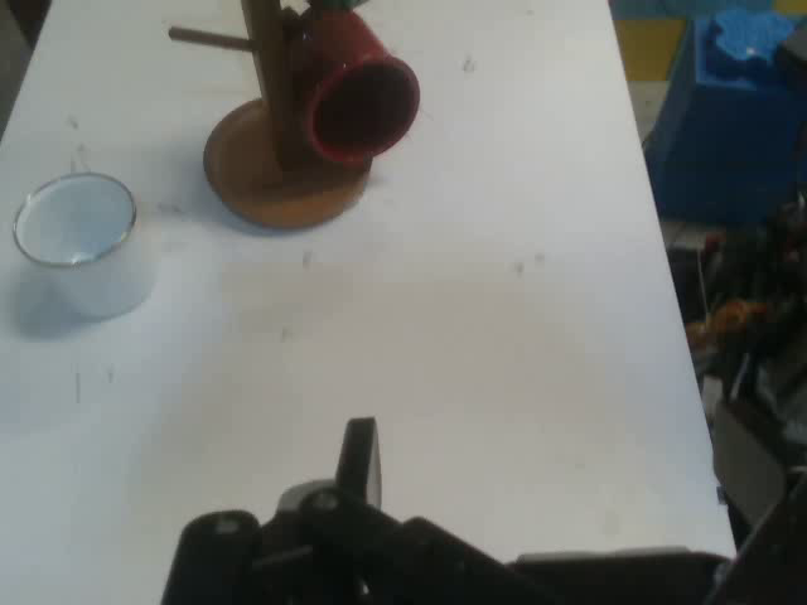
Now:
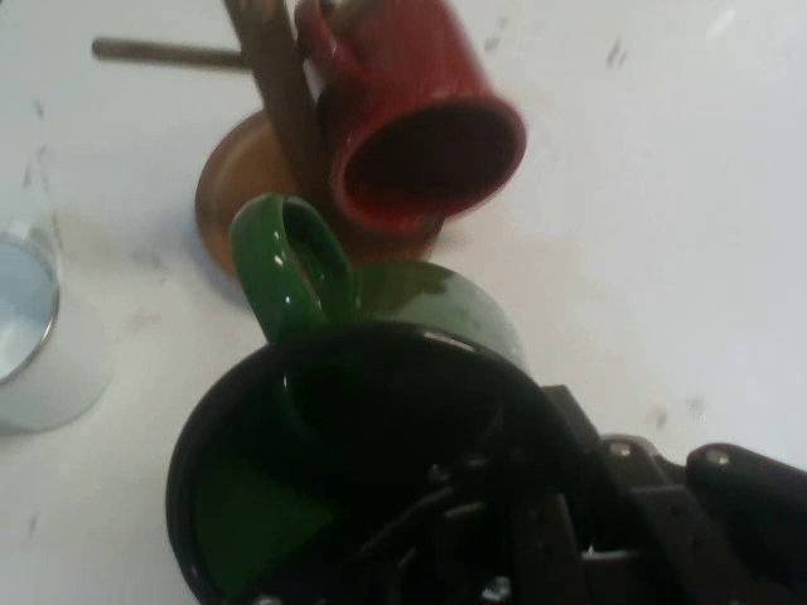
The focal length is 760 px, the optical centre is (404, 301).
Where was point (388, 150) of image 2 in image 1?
[332, 117]
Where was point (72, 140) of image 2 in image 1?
[101, 141]
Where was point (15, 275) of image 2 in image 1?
[90, 207]
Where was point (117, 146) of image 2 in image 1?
[136, 142]
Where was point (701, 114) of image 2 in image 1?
[526, 95]
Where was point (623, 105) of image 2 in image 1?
[477, 93]
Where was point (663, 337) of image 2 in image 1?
[519, 219]
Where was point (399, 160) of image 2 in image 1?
[339, 123]
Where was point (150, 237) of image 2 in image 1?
[169, 195]
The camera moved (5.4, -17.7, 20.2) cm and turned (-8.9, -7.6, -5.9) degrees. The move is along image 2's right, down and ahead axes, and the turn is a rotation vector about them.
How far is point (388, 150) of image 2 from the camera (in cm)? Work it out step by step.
Same point in image 1: (332, 117)
Lens distortion: small
With the camera's turn undone = (332, 117) rotated by (8.9, 7.6, 5.9) degrees = (459, -15)
Shift in y = -15 - 150 = -165 px
Pixels from centre = -15 - 301 = -316 px
Depth = (focal length * move down - pixels from centre * move ahead) / shift = (760 * (-17.7) - (-316) * 20.2) / (-165) = (-13452 - (-6383.2)) / (-165) = -7068.8 / (-165) = 42.8 cm
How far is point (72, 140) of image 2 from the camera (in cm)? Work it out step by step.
Same point in image 1: (101, 141)
Lens distortion: small
With the camera's turn undone = (101, 141) rotated by (8.9, 7.6, 5.9) degrees = (225, -4)
Shift in x = 225 - 72 = 153 px
Pixels from centre = 225 - 404 = -179 px
Depth = (focal length * move right - pixels from centre * move ahead) / shift = (760 * 5.4 - (-179) * 20.2) / 153 = (4104 - (-3615.8)) / 153 = 7719.8 / 153 = 50.5 cm
